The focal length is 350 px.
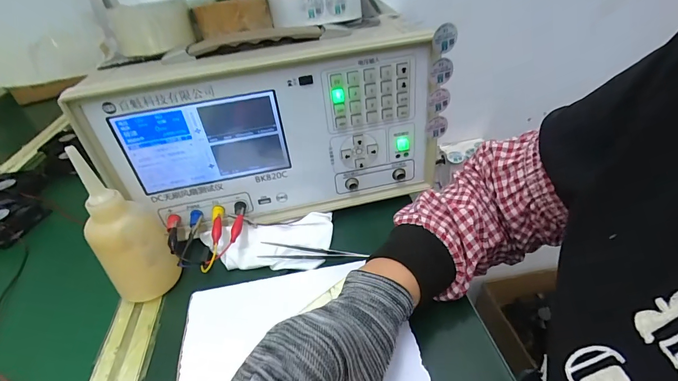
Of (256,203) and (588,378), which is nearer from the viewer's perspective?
(588,378)

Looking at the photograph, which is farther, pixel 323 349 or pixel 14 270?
pixel 14 270

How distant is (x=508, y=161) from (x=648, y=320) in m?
0.164

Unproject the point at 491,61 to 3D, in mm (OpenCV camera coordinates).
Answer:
(236, -199, 535)

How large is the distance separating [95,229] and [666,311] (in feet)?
1.334

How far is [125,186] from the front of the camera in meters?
0.363

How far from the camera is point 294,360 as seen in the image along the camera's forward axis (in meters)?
0.195

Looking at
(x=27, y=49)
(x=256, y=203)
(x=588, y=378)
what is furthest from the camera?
(x=27, y=49)

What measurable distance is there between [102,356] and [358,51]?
0.366m

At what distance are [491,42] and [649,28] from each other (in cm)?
27.7

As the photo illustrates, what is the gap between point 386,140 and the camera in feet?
1.291

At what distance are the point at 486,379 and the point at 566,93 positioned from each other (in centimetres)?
53.1

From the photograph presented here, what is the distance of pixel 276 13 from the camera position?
1.281 feet

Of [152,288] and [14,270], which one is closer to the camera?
[152,288]

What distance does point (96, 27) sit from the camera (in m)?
0.435

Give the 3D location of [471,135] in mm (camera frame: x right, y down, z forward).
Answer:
(244, -102, 639)

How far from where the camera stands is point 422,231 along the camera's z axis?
30.7 cm

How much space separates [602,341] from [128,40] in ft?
1.562

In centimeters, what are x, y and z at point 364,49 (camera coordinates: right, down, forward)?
(2.4, -13.3, 32.5)

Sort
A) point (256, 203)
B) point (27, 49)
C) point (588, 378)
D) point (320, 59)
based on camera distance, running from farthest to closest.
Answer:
point (27, 49) > point (256, 203) > point (320, 59) > point (588, 378)

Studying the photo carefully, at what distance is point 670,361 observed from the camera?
15.9 cm

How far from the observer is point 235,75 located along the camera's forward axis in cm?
32.1

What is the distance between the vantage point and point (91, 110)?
0.316 m
